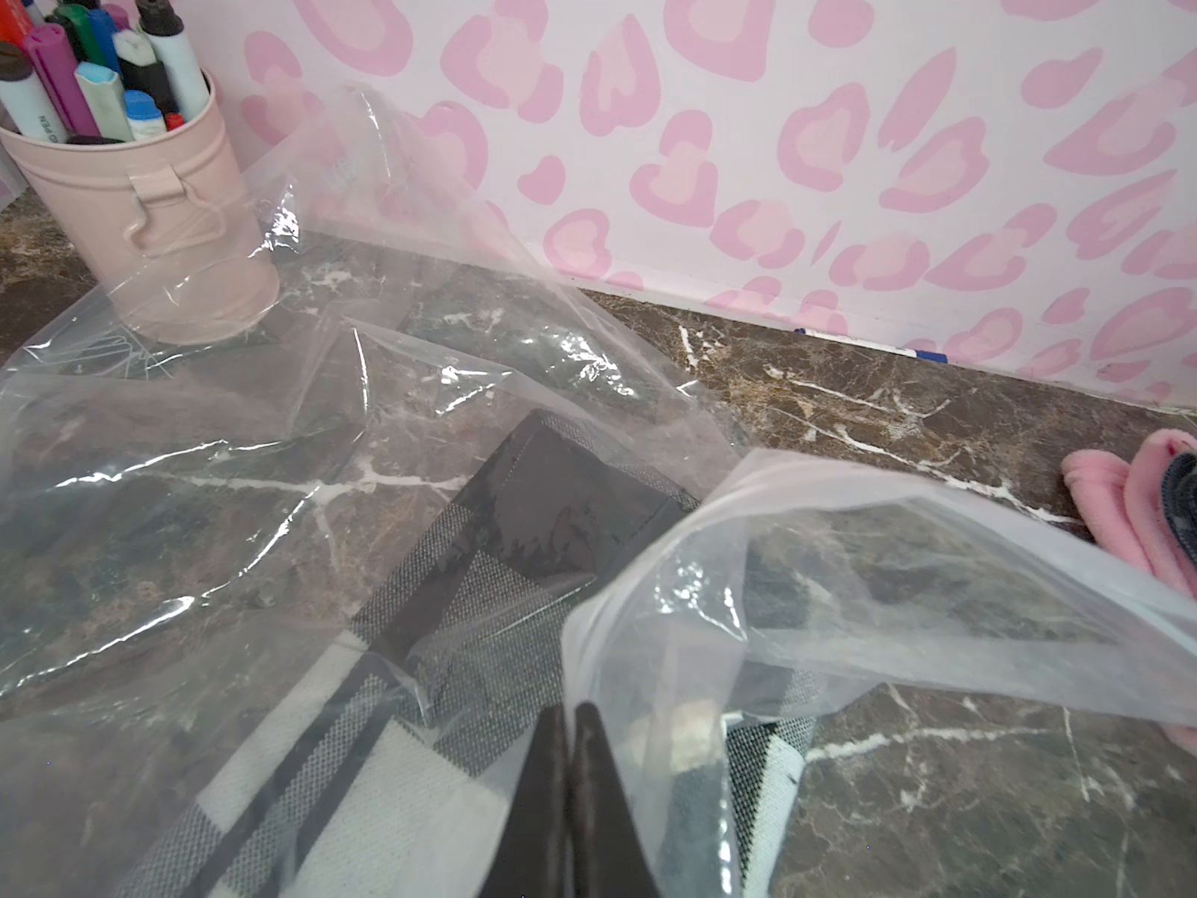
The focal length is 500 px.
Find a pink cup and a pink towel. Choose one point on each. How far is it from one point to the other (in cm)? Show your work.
Pink cup: pixel (149, 207), depth: about 23.9 cm
Pink towel: pixel (1112, 488), depth: about 36.1 cm
Offset in the image plane: about 60.6 cm
Depth offset = 36.1 - 23.9 = 12.2 cm
Total distance = sqrt(offset in the image plane^2 + depth offset^2) = sqrt(60.6^2 + 12.2^2) = 61.8 cm
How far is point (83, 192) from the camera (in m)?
0.227
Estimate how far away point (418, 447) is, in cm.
29.9
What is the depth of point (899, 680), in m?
0.276
